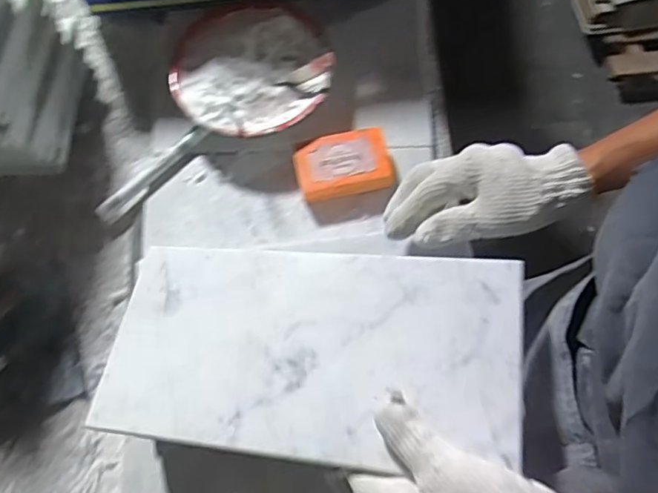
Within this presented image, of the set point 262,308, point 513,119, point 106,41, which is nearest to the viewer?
point 262,308

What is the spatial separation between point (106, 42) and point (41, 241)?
0.26 metres

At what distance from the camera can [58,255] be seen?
1.941 ft

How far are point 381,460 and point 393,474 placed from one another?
1.1cm

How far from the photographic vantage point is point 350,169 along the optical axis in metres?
0.57

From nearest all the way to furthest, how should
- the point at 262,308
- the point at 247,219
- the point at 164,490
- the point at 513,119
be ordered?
the point at 262,308 < the point at 164,490 < the point at 247,219 < the point at 513,119

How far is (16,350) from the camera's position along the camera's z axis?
1.807 ft

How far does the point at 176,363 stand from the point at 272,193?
22.5 cm

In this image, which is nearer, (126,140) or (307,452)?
(307,452)

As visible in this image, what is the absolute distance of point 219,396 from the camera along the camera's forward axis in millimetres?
410

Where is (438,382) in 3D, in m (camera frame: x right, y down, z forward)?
(0.073, 0.090, 0.382)

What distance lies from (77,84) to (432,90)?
15.71 inches

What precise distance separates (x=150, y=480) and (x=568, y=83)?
1496mm

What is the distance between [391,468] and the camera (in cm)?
36.1

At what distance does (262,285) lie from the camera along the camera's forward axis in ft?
1.46

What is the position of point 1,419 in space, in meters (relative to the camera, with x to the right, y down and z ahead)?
(-0.305, 0.161, 0.542)

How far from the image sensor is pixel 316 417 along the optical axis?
0.39 meters

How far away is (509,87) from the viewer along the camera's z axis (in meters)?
1.52

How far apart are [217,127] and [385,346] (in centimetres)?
29.6

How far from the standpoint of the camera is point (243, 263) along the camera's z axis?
45.8cm

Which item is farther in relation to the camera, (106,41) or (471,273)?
(106,41)

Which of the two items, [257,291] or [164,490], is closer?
[257,291]

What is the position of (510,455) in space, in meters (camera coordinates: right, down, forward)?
(0.109, 0.126, 0.348)
